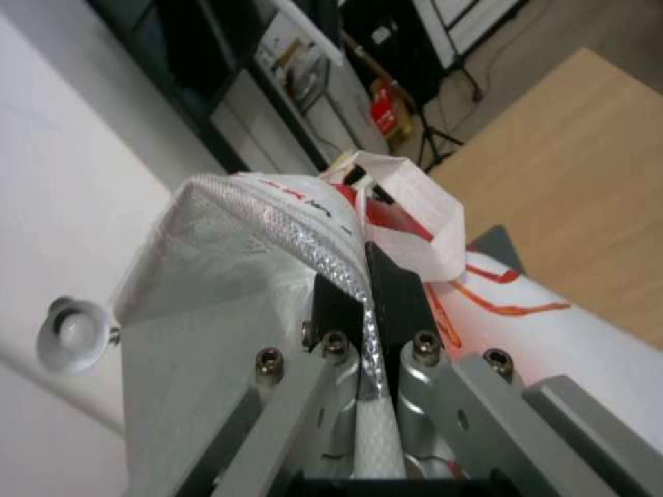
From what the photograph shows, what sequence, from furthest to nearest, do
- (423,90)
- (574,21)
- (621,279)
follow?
(423,90), (574,21), (621,279)

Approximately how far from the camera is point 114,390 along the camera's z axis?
1208mm

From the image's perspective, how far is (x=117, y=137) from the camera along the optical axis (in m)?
0.760

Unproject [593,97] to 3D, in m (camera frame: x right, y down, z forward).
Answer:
(0.434, -0.190, 0.542)

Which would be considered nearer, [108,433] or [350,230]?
[350,230]

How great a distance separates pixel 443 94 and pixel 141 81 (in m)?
2.222

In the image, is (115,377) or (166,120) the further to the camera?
(115,377)

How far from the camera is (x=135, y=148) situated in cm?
78.7

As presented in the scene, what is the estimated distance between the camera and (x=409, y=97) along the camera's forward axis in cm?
257.6

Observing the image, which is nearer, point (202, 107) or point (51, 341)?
point (51, 341)

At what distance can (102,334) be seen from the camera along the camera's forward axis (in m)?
0.697

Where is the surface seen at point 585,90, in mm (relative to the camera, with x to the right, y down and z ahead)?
(436, -206, 561)

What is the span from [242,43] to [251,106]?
307 millimetres

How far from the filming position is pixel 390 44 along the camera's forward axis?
96.93 inches

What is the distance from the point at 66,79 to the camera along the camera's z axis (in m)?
0.709

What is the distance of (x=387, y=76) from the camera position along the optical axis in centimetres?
252.5

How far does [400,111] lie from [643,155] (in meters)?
2.168

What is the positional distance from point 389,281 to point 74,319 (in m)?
0.769

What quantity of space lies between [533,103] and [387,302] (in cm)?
68.4

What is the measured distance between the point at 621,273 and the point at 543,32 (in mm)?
2205

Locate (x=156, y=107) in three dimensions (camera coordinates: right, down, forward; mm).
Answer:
(-460, -286, 881)

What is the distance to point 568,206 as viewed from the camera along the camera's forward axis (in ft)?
1.559

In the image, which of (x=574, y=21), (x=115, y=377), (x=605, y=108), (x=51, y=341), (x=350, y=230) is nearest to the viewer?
(x=350, y=230)
